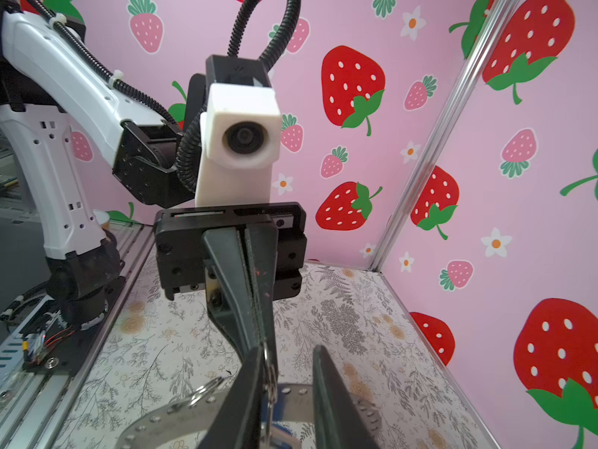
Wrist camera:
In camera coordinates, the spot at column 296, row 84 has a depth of 0.625 meters.
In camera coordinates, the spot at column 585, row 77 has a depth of 0.484 meters.
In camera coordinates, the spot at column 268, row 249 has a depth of 0.149 meters.
